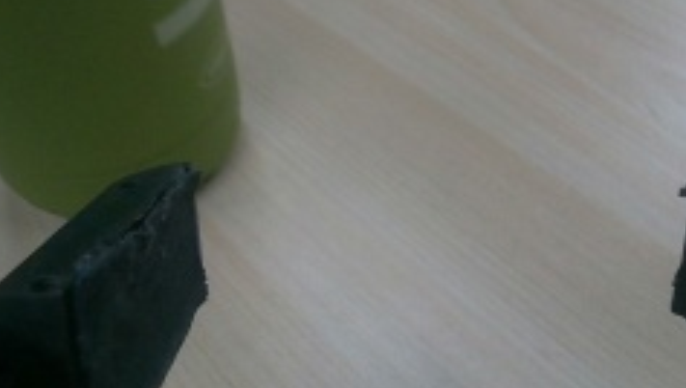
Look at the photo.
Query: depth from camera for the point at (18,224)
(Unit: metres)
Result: ~0.178 m
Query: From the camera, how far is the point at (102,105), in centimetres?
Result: ~14.0 cm
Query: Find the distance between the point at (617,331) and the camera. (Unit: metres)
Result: ~0.153 m
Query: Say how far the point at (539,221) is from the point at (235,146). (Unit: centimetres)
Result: ~9.2 cm
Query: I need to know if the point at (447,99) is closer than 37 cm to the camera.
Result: yep
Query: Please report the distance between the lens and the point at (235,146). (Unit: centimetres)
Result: ~19.2 cm
